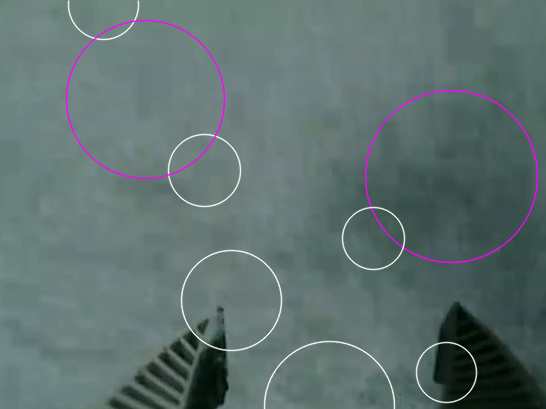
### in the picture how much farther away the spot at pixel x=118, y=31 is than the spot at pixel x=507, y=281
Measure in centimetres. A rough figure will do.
The depth of the spot at pixel x=118, y=31 exceeds that of the spot at pixel x=507, y=281 by 7 cm.

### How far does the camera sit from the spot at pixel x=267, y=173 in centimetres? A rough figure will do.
The spot at pixel x=267, y=173 lies at roughly 28 cm from the camera.

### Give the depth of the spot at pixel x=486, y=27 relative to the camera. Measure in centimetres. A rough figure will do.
The spot at pixel x=486, y=27 has a depth from the camera of 29 cm.

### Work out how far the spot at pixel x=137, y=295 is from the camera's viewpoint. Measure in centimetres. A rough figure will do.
From the viewpoint of this photo, the spot at pixel x=137, y=295 is 26 cm away.

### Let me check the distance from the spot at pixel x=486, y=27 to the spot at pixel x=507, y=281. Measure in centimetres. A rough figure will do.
The 3D distance between the spot at pixel x=486, y=27 and the spot at pixel x=507, y=281 comes to 14 cm.

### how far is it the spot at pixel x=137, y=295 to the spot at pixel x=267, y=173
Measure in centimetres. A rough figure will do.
The direct distance between the spot at pixel x=137, y=295 and the spot at pixel x=267, y=173 works out to 9 cm.

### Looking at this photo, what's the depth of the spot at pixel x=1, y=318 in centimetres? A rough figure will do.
The range from the camera to the spot at pixel x=1, y=318 is 26 cm.

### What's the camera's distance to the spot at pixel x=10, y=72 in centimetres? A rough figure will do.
The distance between the lens and the spot at pixel x=10, y=72 is 31 cm.

